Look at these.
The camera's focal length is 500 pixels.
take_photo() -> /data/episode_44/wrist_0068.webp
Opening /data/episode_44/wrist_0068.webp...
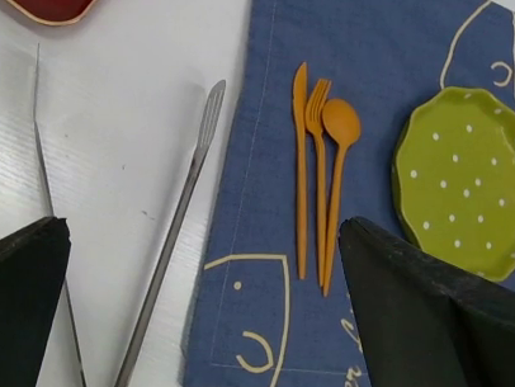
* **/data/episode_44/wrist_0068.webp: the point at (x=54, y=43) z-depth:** 352 mm
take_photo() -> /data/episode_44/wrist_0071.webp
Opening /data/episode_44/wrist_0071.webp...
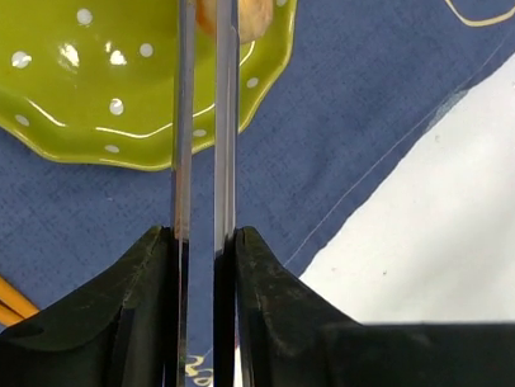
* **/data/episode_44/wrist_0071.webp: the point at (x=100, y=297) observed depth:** 85 mm
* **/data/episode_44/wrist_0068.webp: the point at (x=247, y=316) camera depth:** 401 mm
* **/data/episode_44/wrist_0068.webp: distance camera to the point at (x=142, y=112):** 378 mm
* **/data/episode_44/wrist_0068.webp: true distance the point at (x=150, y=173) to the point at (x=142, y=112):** 48 mm
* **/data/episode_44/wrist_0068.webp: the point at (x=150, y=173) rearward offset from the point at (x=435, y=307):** 288 mm
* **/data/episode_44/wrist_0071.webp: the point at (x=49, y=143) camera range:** 226 mm
